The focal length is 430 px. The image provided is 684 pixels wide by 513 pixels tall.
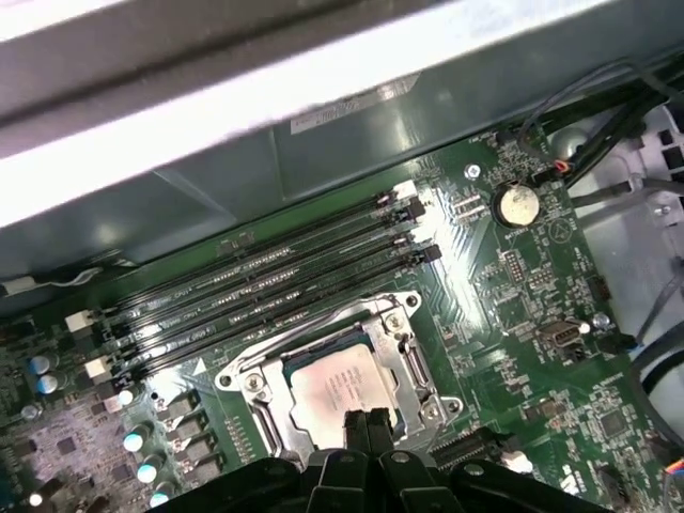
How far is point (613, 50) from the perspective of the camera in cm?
15.2

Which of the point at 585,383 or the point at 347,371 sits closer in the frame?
the point at 347,371

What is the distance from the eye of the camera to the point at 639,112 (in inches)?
8.61

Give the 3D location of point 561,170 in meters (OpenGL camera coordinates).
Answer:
(0.102, 0.042, -0.193)

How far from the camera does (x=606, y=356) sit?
0.707 feet

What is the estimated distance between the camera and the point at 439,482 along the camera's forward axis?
97 millimetres

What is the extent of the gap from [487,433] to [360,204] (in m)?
0.126

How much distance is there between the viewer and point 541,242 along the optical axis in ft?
0.695

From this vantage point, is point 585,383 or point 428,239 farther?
point 585,383

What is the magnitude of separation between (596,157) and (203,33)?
0.232 metres

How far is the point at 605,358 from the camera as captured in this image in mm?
215

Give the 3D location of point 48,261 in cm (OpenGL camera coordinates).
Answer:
(-9.6, 0.0, -13.9)

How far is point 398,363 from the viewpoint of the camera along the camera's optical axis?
196 millimetres

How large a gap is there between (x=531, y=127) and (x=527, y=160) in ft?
0.054

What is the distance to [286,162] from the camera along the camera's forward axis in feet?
0.398

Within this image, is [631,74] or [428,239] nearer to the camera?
[428,239]

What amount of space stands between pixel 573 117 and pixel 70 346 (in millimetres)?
277

